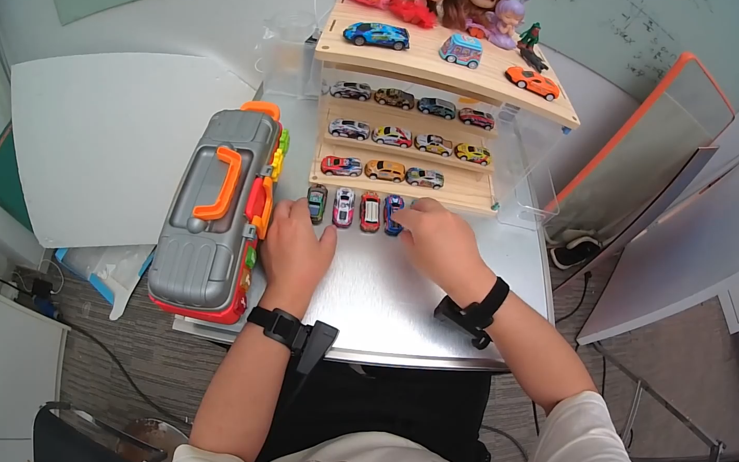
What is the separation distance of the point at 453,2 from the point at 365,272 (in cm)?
40.7

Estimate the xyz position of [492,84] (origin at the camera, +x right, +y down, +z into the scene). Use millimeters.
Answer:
(138, -169, 318)

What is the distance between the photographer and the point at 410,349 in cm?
42.1

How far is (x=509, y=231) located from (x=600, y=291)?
1392 mm

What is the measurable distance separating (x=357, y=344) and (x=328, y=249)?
133 millimetres

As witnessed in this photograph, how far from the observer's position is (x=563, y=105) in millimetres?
336

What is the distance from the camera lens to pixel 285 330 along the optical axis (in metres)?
0.344

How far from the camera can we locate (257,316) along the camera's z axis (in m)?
0.357

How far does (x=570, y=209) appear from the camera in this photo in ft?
3.789

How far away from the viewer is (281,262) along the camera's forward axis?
0.376 m

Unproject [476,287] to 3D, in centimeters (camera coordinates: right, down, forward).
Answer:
(12.4, 6.4, 35.1)

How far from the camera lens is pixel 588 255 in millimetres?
1418

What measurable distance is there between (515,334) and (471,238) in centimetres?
13.0

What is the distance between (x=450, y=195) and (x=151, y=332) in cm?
115.2

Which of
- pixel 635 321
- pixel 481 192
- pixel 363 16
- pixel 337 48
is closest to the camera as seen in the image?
pixel 337 48

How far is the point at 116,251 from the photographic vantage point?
1.059 meters

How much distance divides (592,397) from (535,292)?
234mm

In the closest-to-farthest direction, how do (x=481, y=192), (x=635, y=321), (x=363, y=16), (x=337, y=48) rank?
(x=337, y=48), (x=363, y=16), (x=481, y=192), (x=635, y=321)

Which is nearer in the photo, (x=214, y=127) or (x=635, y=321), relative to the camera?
(x=214, y=127)

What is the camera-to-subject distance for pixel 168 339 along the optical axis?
968mm

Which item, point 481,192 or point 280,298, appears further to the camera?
point 481,192

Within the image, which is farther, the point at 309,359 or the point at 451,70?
the point at 309,359

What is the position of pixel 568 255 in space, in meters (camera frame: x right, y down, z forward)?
(1.007, 0.108, 1.393)
